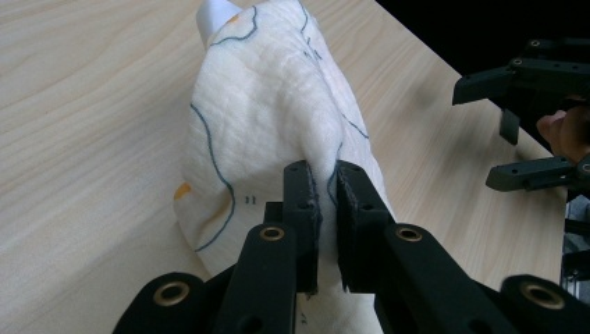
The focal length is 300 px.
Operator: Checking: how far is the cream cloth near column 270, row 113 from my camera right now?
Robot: around 114 mm
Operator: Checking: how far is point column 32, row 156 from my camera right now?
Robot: around 147 mm
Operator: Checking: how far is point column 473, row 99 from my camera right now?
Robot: around 240 mm
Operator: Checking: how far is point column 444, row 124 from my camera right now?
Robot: around 282 mm
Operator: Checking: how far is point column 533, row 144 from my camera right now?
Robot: around 323 mm
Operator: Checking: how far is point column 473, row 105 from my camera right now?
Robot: around 315 mm
